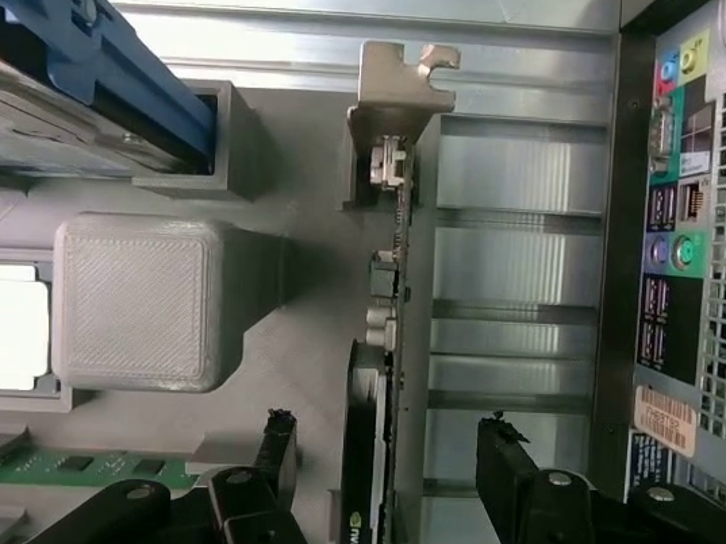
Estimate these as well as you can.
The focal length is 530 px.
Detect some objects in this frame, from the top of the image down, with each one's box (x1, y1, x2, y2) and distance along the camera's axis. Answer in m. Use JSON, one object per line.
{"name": "gray plastic block", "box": [132, 82, 270, 201], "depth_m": 0.196}
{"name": "gray plastic block", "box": [53, 213, 280, 393], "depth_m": 0.084}
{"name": "gray plastic block", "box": [185, 436, 262, 475], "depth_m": 0.214}

